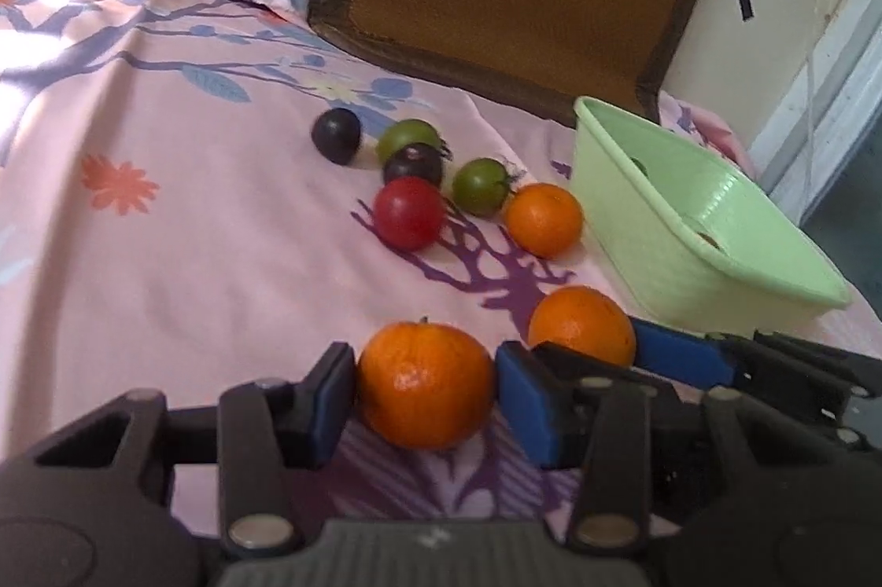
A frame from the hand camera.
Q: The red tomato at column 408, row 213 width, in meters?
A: about 0.027 meters
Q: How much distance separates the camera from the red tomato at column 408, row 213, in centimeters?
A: about 22.1 centimeters
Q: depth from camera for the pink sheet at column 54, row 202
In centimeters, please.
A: about 15.9 centimeters
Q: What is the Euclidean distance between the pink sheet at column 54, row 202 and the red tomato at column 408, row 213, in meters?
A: about 0.128 meters
